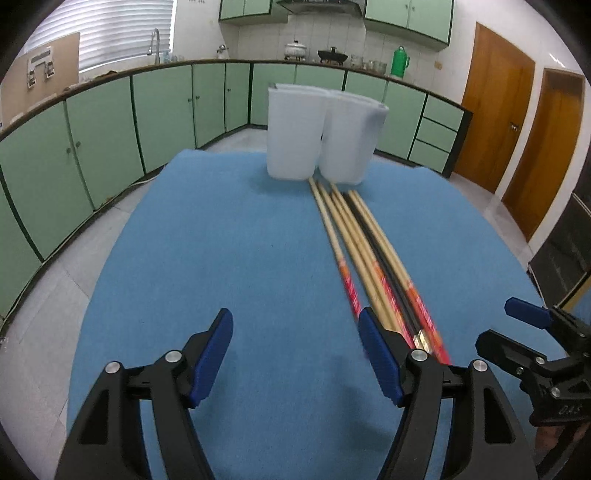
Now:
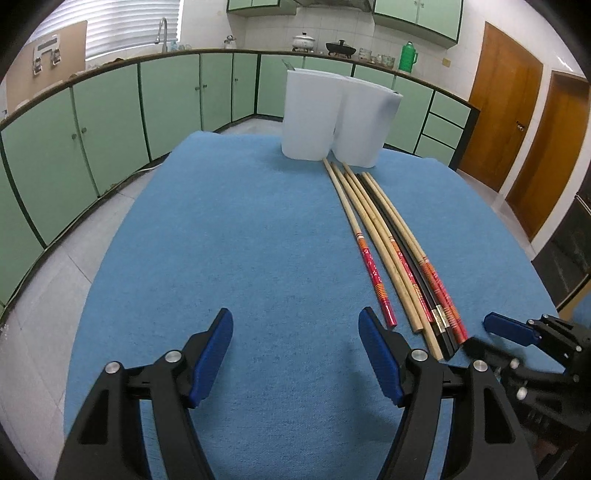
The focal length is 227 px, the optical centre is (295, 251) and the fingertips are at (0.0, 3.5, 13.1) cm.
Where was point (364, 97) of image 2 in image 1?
[349, 113]
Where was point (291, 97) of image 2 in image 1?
[275, 117]
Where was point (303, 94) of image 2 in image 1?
[287, 114]
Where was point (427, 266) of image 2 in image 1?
[411, 291]
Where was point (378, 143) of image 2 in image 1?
[365, 158]
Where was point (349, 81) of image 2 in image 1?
[334, 97]
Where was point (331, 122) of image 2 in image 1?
[316, 140]
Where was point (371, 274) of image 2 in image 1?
[351, 302]
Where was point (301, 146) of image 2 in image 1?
[286, 165]
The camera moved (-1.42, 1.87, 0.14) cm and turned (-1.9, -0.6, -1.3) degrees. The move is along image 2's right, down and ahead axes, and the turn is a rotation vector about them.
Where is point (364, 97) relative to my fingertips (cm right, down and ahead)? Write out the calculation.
In image 1: (349, 113)
Lens distortion: too large to triangulate
Estimated depth ≈ 21.9 cm
Right of the camera ≈ 8.4 cm
Down from the camera ≈ -18.6 cm
Offset = (right, down, depth) − fingertips = (8.4, -18.6, 21.9) − (0.0, 3.5, 13.1) = (8.4, -22.1, 8.8) cm
Between the fingers? no
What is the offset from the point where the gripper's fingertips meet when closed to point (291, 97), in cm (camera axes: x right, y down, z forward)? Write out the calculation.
In image 1: (275, 117)
Lens distortion: too large to triangulate
Estimated depth ≈ 22.7 cm
Right of the camera ≈ -0.4 cm
Down from the camera ≈ -18.5 cm
Offset = (right, down, depth) − fingertips = (-0.4, -18.5, 22.7) − (0.0, 3.5, 13.1) = (-0.4, -22.0, 9.6) cm
Between the fingers? no
